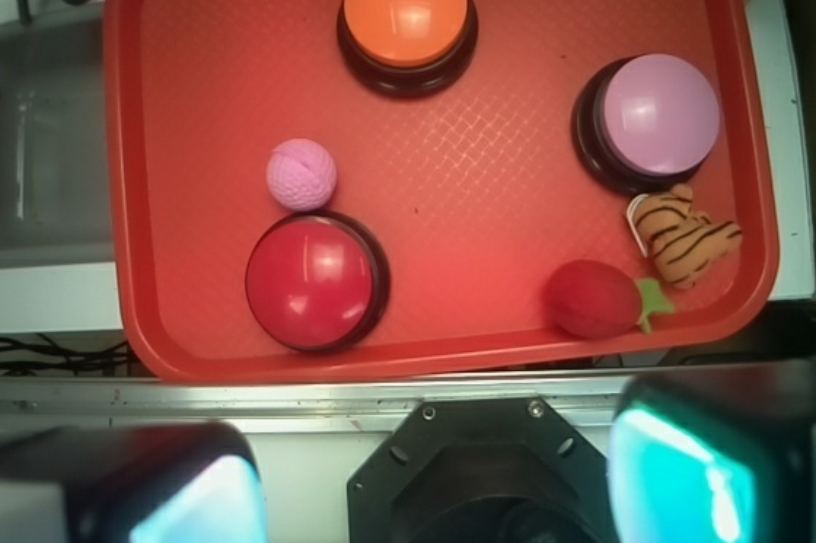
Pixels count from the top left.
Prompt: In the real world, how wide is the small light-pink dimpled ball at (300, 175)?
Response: I'd put it at 0.038 meters.

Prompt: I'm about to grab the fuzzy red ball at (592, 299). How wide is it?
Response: That'd be about 0.057 meters.

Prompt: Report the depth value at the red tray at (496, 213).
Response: 0.297 meters, roughly.

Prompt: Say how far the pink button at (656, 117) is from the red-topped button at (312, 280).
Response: Roughly 0.214 meters.

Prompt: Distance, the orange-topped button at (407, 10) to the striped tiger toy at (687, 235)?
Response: 0.201 meters

